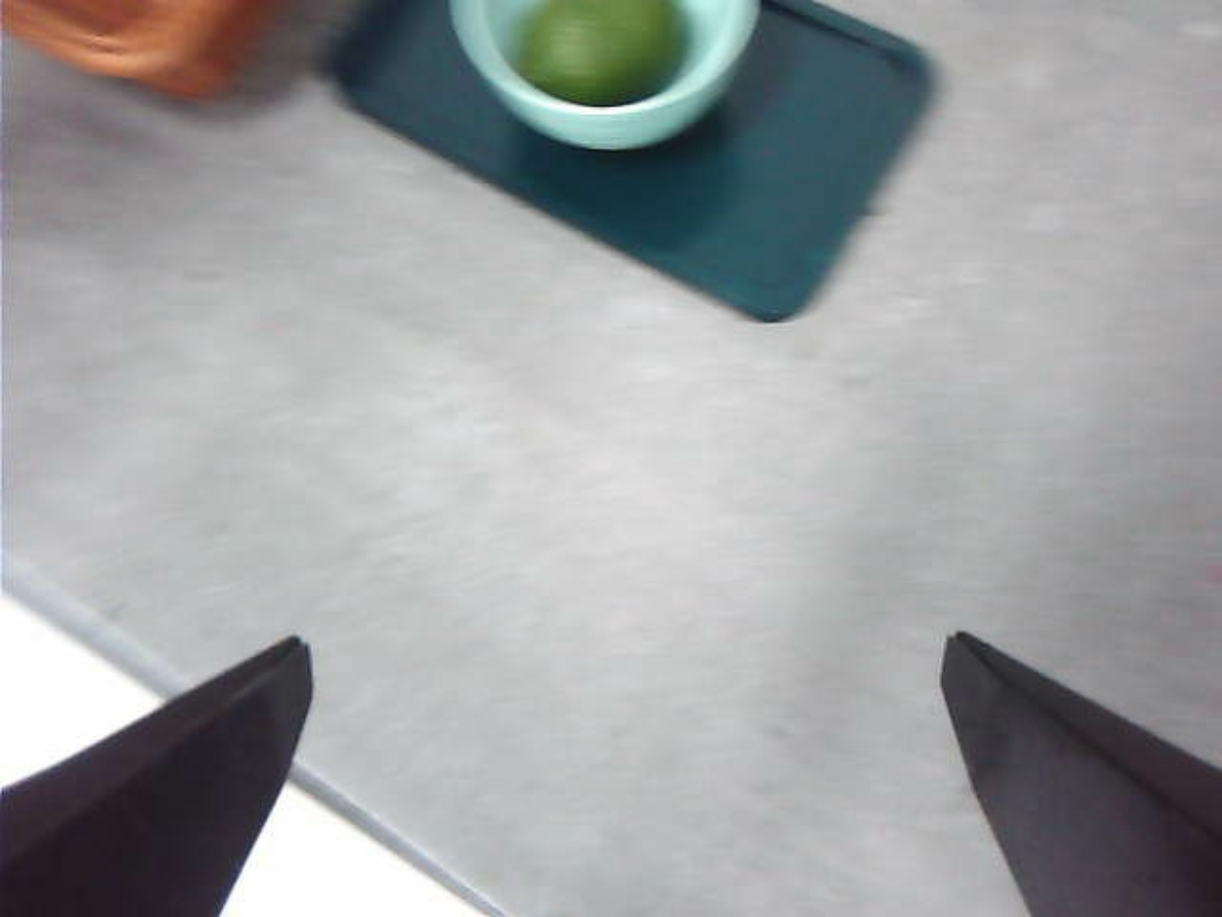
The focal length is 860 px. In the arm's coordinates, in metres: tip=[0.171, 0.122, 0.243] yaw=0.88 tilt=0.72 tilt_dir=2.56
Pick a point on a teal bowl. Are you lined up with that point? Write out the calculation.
Teal bowl: at (701, 65)
Going straight down, the gripper lands at: (677, 728)
Offset right in the image ≈ 0.014 m
Offset up in the image ≈ 0.281 m
Image right, in the arm's axes = (cos(yaw), sin(yaw)) = (cos(0.88), sin(0.88)) = (0.637, 0.771)
Image up, in the arm's axes = (-sin(yaw), cos(yaw)) = (-0.771, 0.637)
Move = offset right × image right + offset up × image up = 0.014 × (0.637, 0.771) + 0.281 × (-0.771, 0.637) = (-0.208, 0.190) m
New position = tip + move = (0.171, 0.122) + (-0.208, 0.190) = (-0.037, 0.312) m
Length of the move = √((-0.208)² + 0.190²) = 0.282 m
Lined up (within 0.02 m)? 0.282 ≥ 0.02, so no
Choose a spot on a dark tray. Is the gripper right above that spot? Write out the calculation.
Dark tray: at (745, 209)
Going straight down, the gripper lands at: (677, 728)
Offset right in the image ≈ 0.033 m
Offset up in the image ≈ 0.228 m
Image right, in the arm's axes = (cos(yaw), sin(yaw)) = (cos(0.88), sin(0.88)) = (0.637, 0.771)
Image up, in the arm's axes = (-sin(yaw), cos(yaw)) = (-0.771, 0.637)
Move = offset right × image right + offset up × image up = 0.033 × (0.637, 0.771) + 0.228 × (-0.771, 0.637) = (-0.155, 0.171) m
New position = tip + move = (0.171, 0.122) + (-0.155, 0.171) = (0.016, 0.293) m
Length of the move = √((-0.155)² + 0.171²) = 0.231 m
Lined up (within 0.02 m)? 0.231 ≥ 0.02, so no
